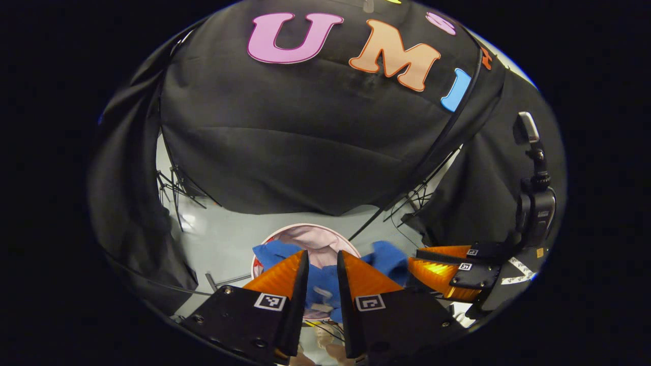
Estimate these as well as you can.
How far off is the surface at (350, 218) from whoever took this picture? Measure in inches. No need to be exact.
About 44 in.
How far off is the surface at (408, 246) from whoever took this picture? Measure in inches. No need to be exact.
About 41 in.
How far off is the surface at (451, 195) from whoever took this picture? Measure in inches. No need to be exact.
About 29 in.
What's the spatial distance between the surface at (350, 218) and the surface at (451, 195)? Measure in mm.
The distance is about 698 mm.
